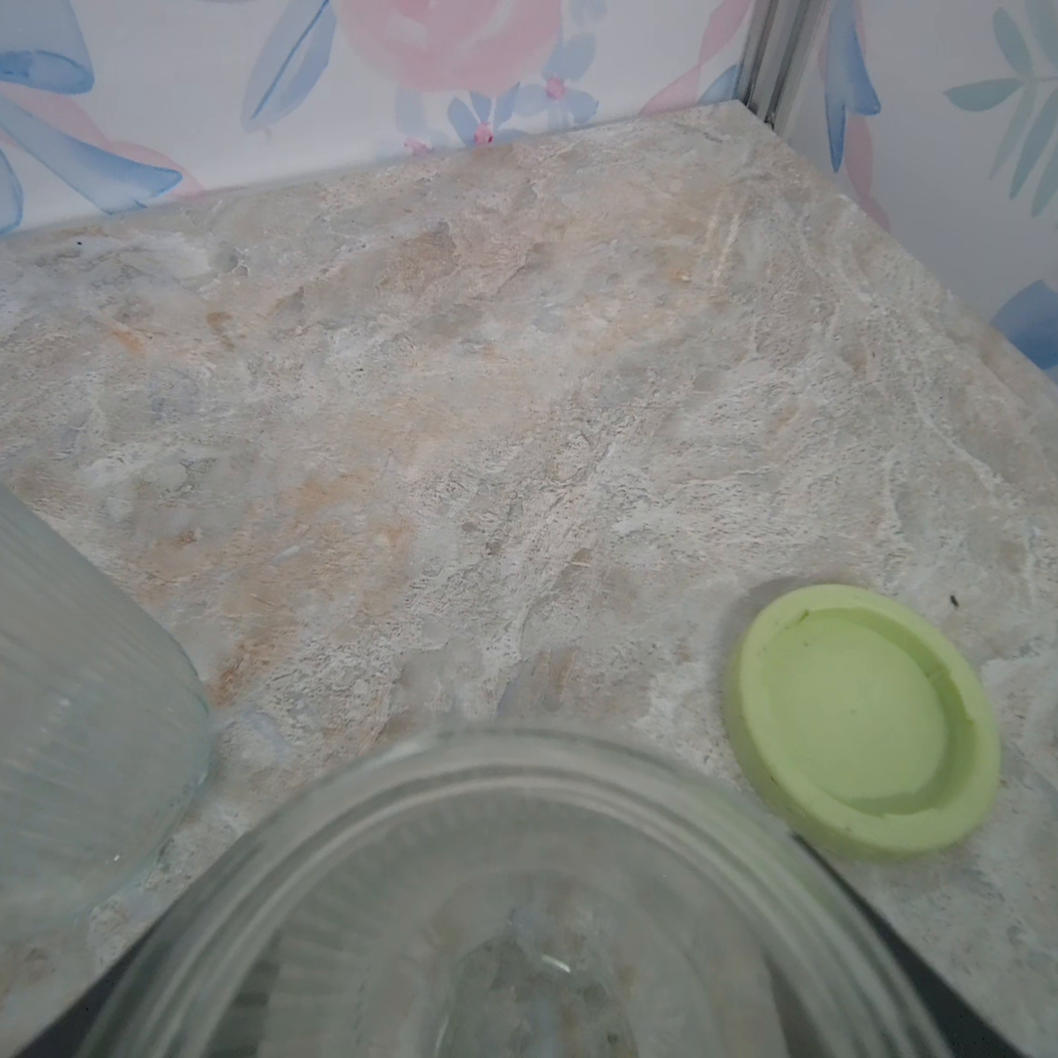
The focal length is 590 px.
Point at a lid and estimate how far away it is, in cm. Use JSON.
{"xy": [853, 703], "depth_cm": 19.6}
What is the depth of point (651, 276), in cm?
32.5
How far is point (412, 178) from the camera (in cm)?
37.1
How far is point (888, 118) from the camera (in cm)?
37.5
